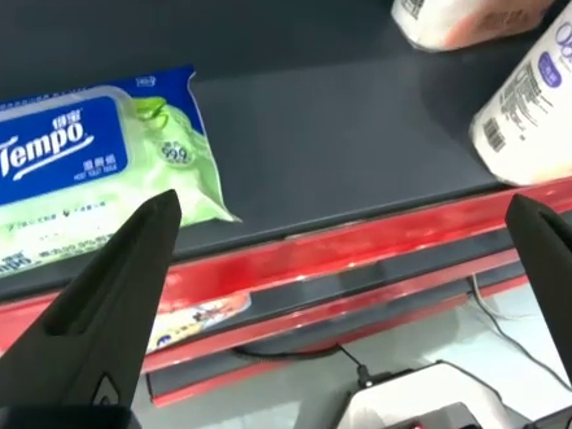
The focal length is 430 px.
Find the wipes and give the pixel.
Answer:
[43, 167]

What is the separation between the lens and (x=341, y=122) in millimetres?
356

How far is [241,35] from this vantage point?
0.381 meters

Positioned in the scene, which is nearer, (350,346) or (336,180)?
(336,180)

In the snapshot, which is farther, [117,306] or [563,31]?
[563,31]

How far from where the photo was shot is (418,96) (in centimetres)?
37.3

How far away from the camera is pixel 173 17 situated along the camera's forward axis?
38.3 centimetres

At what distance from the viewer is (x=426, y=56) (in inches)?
15.38

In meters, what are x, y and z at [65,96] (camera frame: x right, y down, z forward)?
(-0.139, -0.075, 0.287)

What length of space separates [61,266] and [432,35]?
0.345m

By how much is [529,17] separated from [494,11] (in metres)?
0.057

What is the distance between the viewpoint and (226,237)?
0.311 meters

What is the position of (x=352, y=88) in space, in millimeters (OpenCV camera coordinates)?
(58, -107, 370)

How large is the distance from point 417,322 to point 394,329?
2.62 inches

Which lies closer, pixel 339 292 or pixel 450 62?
pixel 450 62

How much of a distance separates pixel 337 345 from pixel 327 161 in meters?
0.867

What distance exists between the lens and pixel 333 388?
109.7cm

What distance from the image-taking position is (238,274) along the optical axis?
318 mm
